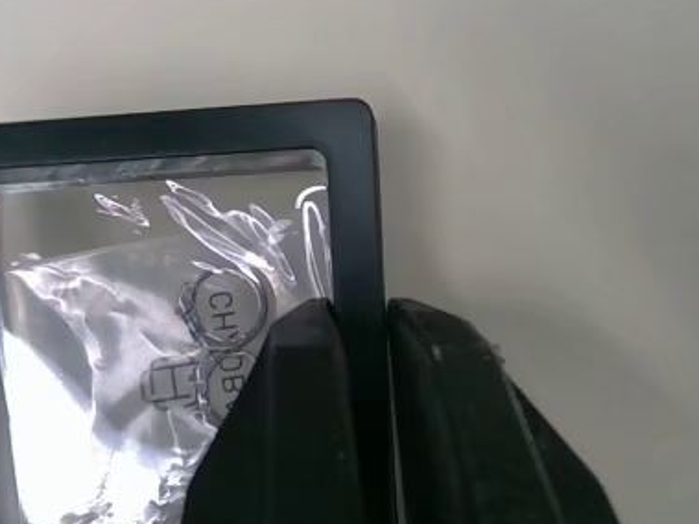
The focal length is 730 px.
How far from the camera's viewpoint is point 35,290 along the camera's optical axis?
0.101 metres

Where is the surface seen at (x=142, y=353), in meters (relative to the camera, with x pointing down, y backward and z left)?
(0.013, -0.101, 0.029)

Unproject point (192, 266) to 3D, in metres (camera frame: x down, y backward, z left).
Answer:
(0.001, -0.102, 0.022)

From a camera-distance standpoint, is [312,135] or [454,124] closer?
[312,135]

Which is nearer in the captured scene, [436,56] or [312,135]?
[312,135]

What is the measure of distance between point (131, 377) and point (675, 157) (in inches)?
3.44

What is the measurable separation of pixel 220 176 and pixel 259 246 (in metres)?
0.011

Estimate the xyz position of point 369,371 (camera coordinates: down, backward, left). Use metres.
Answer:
(0.014, -0.092, -0.002)

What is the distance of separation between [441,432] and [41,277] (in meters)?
0.063

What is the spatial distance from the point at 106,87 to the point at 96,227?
0.039 meters

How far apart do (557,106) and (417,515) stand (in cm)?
6.9

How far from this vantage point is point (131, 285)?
0.334 ft

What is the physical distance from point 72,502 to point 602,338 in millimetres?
82

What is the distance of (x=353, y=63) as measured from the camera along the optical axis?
12.2 cm

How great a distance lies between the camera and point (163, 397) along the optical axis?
100mm

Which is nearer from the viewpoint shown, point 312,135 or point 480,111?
point 312,135

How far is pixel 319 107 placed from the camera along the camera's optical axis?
9.4cm

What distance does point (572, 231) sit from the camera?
11.5 cm

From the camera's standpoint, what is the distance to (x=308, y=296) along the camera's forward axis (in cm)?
10.0

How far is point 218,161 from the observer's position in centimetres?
9.7

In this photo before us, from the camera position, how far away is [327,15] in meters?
0.123
